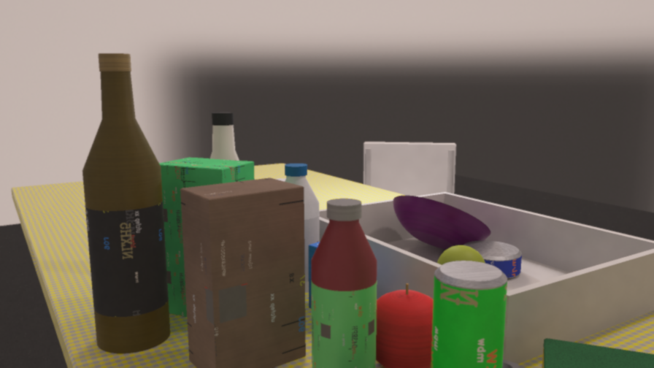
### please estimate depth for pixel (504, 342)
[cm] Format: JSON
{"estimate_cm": 52.7}

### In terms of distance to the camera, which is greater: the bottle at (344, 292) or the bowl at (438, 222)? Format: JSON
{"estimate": "bowl"}

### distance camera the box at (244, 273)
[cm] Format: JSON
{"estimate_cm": 50.0}

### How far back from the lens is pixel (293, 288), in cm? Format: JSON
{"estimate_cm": 53.5}

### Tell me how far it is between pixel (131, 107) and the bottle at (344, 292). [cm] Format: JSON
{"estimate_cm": 28.5}

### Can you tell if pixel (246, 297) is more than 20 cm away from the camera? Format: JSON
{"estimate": true}

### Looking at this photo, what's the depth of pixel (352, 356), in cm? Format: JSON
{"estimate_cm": 46.7}

